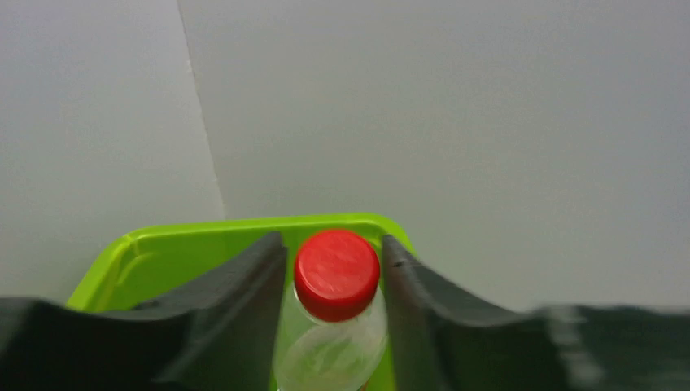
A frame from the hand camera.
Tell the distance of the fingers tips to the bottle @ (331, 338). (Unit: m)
0.04 m away.
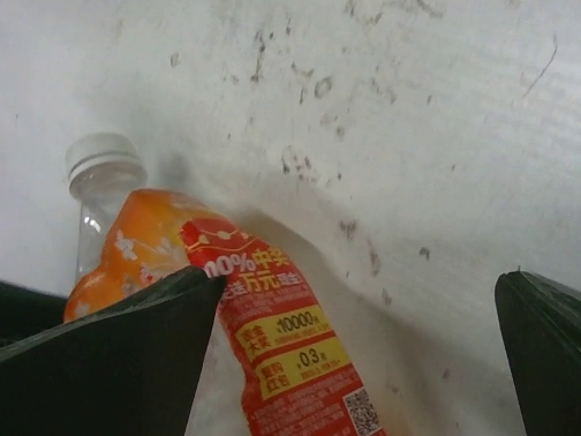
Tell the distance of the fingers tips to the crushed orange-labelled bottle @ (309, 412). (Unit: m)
0.04 m away.
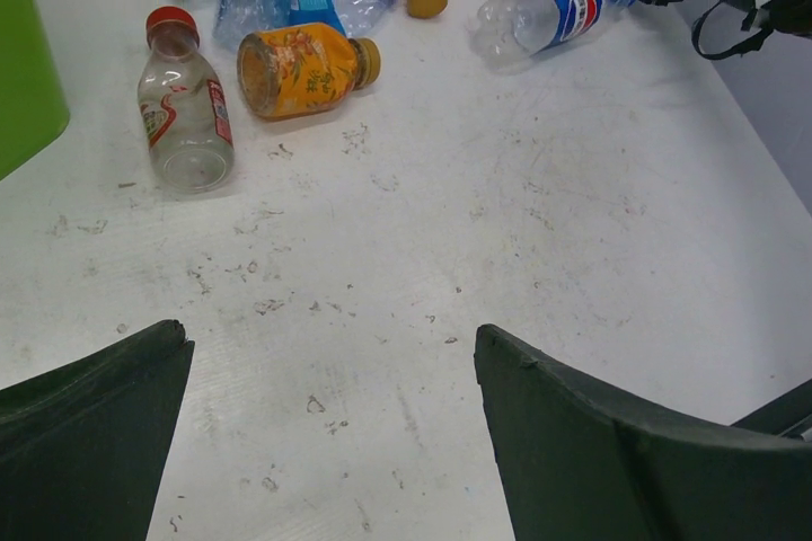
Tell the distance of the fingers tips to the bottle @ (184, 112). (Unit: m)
0.25 m away.
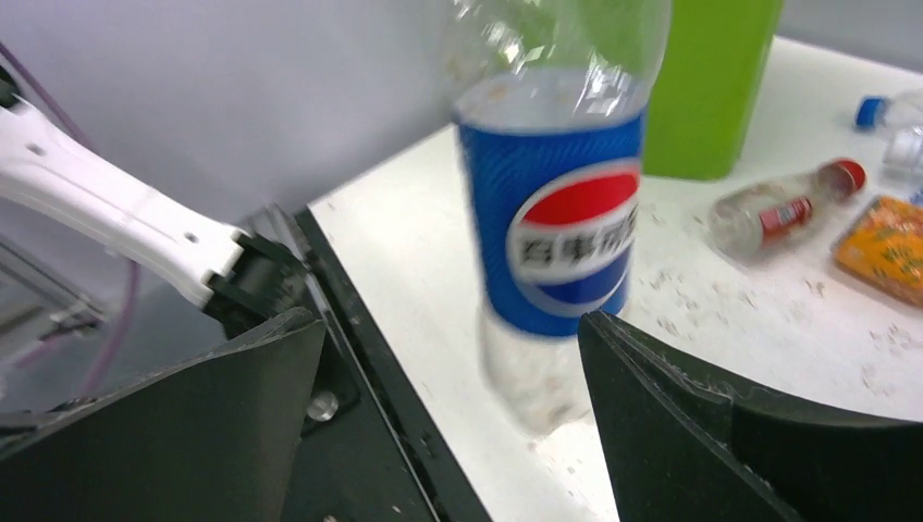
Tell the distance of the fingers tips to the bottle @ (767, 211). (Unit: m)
0.39 m away.
